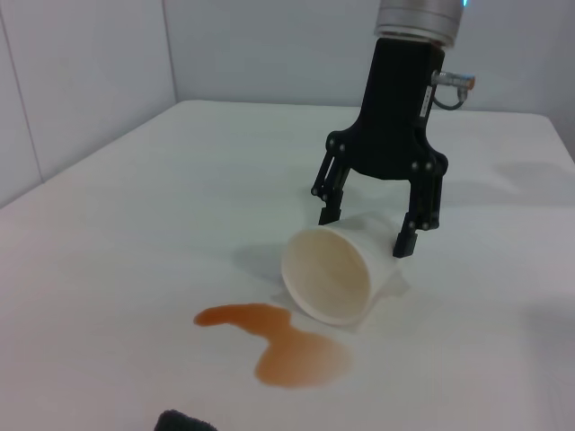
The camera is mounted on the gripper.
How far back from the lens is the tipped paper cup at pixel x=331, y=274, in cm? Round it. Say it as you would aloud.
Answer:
forty-one centimetres
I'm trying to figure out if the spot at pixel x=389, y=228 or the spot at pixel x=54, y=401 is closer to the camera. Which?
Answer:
the spot at pixel x=54, y=401
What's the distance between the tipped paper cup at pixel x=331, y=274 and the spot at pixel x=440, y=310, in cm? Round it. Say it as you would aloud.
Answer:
eight centimetres
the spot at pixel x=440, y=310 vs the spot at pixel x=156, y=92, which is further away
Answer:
the spot at pixel x=156, y=92
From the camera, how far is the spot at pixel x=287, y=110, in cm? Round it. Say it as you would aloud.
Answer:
eighty-nine centimetres
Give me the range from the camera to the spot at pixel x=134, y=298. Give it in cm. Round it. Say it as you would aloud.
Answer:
forty-two centimetres
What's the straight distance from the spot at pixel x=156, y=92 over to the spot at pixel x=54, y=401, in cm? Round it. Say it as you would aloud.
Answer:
sixty-four centimetres
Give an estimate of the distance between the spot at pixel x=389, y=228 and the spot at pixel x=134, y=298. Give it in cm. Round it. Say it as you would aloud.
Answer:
twenty-one centimetres
